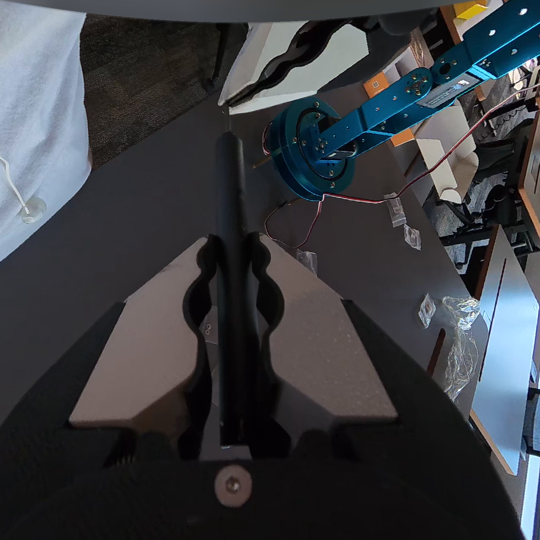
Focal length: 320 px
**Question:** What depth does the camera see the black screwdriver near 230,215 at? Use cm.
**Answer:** Somewhere near 14.9 centimetres.

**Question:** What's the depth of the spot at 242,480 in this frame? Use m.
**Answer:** 0.052 metres.

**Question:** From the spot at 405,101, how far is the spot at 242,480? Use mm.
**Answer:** It comes to 319 millimetres.

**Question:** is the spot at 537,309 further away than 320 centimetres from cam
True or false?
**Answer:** False

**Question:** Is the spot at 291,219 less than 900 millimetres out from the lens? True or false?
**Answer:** True

